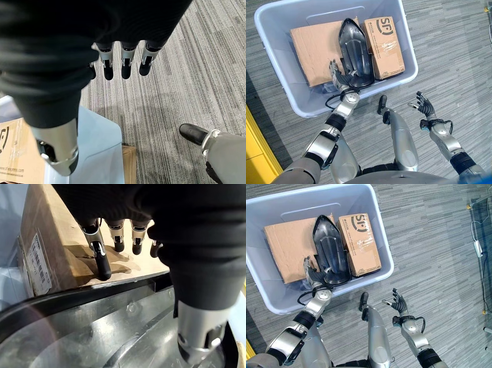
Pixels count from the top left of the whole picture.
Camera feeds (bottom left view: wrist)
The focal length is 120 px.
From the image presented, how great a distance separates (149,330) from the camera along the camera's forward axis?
0.163 m

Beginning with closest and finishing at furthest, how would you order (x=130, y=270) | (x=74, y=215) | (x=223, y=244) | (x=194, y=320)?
(x=223, y=244) → (x=194, y=320) → (x=74, y=215) → (x=130, y=270)

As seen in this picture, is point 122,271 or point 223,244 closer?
point 223,244

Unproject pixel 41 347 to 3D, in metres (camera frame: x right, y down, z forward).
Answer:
(-0.062, 0.055, 0.095)

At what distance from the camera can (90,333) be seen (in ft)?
0.406

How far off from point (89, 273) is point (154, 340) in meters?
0.121

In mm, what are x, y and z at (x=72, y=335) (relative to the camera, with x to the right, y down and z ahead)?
(-47, 55, 113)

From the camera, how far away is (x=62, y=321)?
0.108m

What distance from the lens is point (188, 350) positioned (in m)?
0.076

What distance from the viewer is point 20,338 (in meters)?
0.089

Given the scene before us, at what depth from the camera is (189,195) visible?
4.4cm

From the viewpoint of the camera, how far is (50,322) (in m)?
0.102

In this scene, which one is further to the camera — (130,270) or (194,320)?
(130,270)

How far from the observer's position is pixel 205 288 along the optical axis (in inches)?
2.13

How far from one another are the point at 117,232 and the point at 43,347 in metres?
0.134

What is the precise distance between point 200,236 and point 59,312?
11.4 centimetres

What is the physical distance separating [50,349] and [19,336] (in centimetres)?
2.5

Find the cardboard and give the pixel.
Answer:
[48,239]
